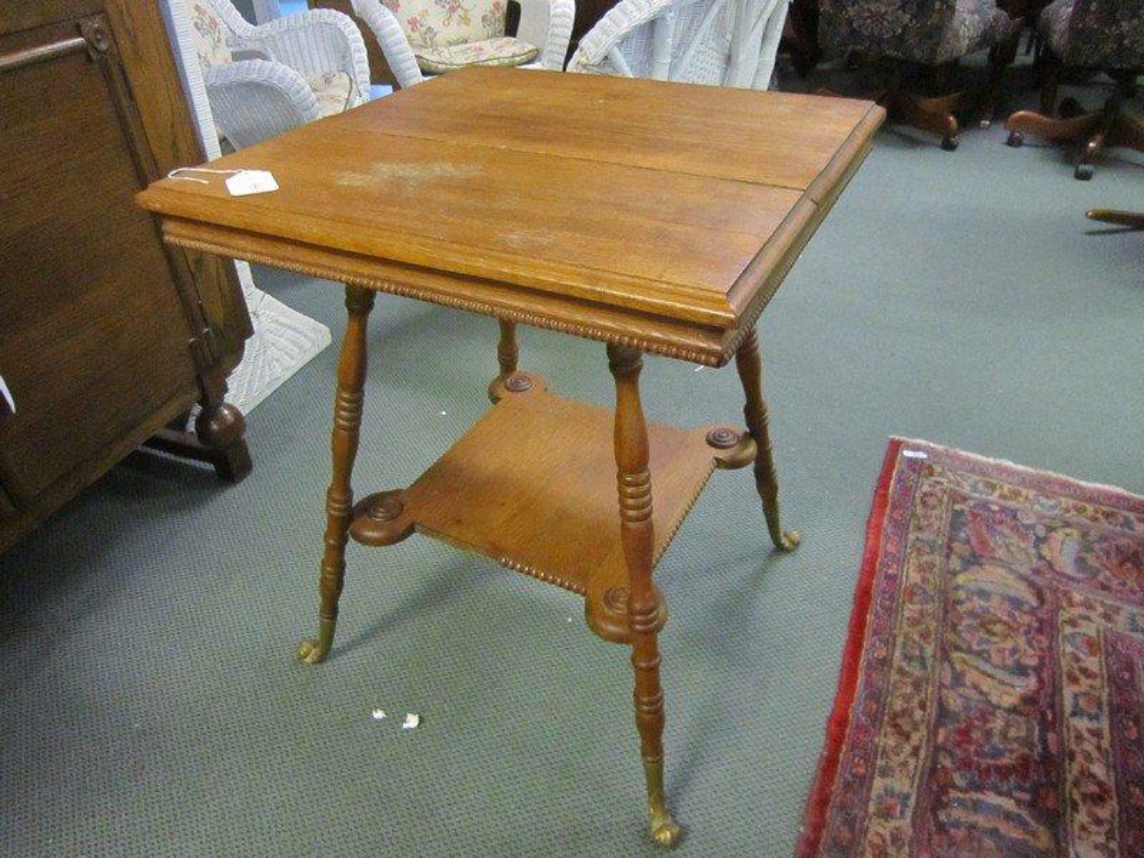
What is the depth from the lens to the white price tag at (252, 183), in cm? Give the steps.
Edges: (225, 186), (275, 179)
Real size across the line of sight ~ 5.2 cm
Apparent size = sqrt((275 - 225)**2 + (186 - 179)**2) = 50 px
Focal length ~ 800 px
Distance = focal length * real size / apparent size = 800 * 5.2 / 50 = 83.2 cm
